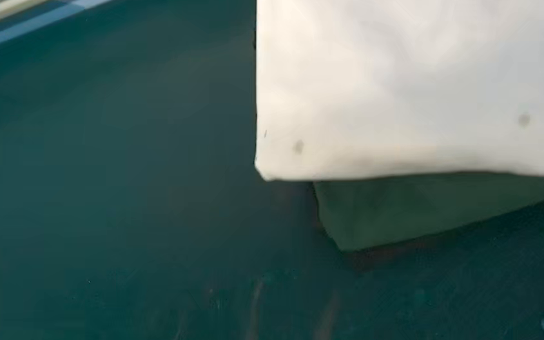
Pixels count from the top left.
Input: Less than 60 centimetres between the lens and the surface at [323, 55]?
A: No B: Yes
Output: B
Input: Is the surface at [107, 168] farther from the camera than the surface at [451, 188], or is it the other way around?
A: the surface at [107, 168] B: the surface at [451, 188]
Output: A
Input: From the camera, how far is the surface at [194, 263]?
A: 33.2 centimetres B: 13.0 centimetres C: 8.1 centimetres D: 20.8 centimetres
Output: A
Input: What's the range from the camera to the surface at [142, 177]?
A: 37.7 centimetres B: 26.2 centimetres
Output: A
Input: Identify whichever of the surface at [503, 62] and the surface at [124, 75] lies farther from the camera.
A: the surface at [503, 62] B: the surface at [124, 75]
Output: B
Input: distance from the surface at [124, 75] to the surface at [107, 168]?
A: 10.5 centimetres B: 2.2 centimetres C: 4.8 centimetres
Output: A
